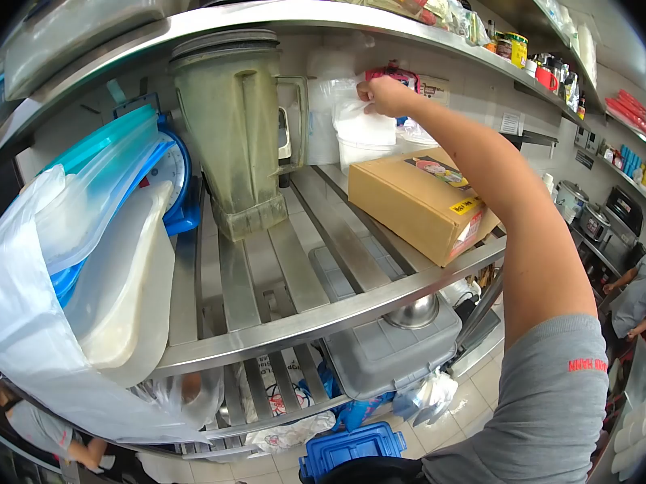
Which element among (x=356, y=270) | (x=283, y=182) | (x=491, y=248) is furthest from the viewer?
(x=283, y=182)

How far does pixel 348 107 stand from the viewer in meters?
0.448

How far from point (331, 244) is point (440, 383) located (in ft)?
2.422

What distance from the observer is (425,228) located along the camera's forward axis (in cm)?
30.3

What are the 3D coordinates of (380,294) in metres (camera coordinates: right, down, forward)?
(0.067, 0.061, 0.278)

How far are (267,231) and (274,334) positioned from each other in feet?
0.590

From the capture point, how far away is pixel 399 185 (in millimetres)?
331

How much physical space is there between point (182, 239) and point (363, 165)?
1.044 feet

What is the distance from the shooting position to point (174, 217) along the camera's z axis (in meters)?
0.380

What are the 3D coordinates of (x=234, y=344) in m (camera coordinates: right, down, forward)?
(-0.091, 0.105, 0.228)

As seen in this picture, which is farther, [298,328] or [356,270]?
[356,270]

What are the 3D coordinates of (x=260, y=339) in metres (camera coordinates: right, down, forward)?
(-0.064, 0.099, 0.233)

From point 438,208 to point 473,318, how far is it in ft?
1.641

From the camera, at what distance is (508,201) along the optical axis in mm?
215

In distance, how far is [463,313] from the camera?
0.746 meters

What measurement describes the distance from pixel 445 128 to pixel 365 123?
0.715ft

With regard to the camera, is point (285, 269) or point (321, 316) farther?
point (285, 269)

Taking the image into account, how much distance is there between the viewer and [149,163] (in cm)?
24.3

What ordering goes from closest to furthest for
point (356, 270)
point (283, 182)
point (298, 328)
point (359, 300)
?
point (298, 328) < point (359, 300) < point (356, 270) < point (283, 182)

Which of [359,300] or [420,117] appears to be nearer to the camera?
[359,300]

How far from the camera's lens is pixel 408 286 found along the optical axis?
28.7cm

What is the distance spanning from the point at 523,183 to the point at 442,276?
0.163m

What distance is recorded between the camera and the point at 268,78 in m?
0.244
